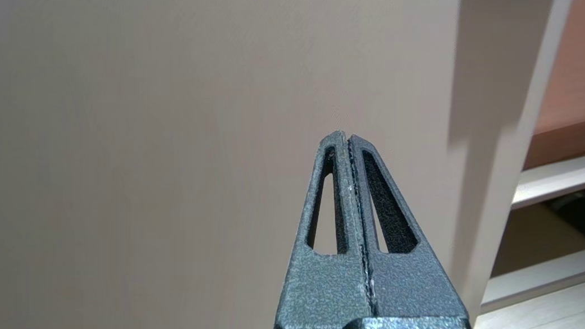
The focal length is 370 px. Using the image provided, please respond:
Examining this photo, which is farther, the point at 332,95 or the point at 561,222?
the point at 561,222

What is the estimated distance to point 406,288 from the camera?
0.237 feet

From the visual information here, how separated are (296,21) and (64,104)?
6.38 inches

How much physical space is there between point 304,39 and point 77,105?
158 mm

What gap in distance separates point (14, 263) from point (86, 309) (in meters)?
0.085

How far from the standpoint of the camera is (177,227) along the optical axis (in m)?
0.332

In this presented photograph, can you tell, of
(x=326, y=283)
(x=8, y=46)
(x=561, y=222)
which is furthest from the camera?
(x=561, y=222)

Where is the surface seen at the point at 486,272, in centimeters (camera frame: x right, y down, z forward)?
(28.4, 15.8, 52.1)

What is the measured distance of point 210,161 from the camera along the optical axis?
29.7 centimetres

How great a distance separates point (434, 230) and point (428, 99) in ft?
0.613

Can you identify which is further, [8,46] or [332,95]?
[332,95]

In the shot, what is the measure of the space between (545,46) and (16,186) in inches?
16.94

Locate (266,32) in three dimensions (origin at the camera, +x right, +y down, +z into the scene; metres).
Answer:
(-0.017, -0.088, 0.244)

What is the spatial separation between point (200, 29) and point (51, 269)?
25.0cm

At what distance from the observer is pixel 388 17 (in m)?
0.254

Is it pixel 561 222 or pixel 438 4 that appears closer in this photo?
pixel 438 4

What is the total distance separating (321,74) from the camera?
271mm

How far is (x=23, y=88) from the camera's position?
0.771 ft

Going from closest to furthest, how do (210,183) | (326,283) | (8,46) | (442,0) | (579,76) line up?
(326,283), (8,46), (442,0), (210,183), (579,76)

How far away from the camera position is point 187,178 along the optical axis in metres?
0.302

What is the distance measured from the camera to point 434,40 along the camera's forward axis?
27.1 cm

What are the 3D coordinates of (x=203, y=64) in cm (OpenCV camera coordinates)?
(-6.0, -6.7, 24.9)

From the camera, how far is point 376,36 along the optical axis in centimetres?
26.1
